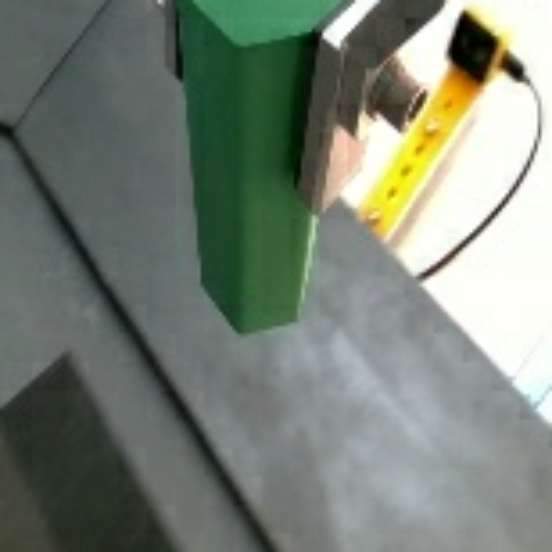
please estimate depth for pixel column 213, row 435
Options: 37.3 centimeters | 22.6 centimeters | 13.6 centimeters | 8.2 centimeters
37.3 centimeters

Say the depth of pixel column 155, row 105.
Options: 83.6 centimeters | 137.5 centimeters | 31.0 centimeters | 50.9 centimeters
50.9 centimeters

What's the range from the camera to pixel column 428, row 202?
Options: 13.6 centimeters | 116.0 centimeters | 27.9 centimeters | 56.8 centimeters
56.8 centimeters

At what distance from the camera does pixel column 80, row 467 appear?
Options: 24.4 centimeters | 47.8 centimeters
24.4 centimeters

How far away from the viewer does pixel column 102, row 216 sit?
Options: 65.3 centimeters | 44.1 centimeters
44.1 centimeters

